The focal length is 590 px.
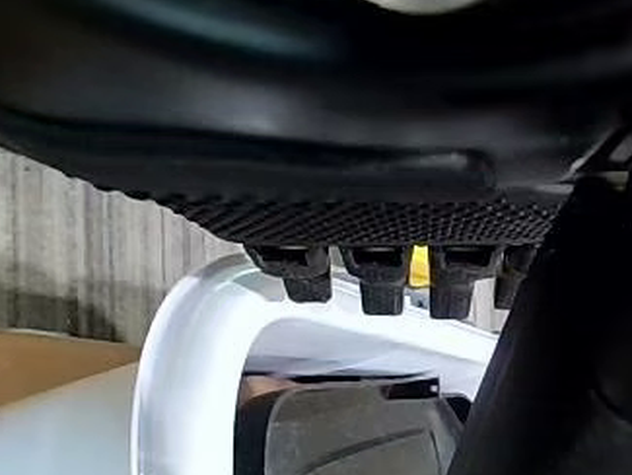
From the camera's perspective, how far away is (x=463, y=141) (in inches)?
2.33

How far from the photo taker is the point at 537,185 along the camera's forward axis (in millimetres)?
66

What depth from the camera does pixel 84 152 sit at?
2.72 inches

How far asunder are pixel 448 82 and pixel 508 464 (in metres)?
0.046

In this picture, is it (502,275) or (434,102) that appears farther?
(502,275)

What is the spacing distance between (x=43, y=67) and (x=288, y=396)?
0.272 meters

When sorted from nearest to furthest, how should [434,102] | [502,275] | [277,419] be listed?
[434,102], [502,275], [277,419]

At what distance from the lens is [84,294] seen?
27.65 inches

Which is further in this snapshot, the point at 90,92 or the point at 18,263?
the point at 18,263

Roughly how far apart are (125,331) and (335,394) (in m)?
0.455

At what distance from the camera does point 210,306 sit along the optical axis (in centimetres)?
23.4

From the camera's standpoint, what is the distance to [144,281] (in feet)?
2.490

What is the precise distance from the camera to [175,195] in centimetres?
8.4

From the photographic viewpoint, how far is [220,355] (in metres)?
0.228

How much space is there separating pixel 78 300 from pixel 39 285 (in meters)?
0.042

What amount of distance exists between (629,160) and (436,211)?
0.032 meters

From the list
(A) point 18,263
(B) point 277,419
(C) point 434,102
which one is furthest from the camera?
(A) point 18,263

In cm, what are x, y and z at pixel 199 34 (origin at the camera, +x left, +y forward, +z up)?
(0.9, 5.7, 1.7)

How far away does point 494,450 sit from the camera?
0.233ft

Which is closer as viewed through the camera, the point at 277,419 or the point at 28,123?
the point at 28,123

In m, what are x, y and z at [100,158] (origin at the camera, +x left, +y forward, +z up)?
(0.022, 0.069, 0.008)

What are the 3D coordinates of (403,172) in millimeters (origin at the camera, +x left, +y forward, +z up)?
(-9, 65, 7)

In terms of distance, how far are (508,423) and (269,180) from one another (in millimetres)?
42
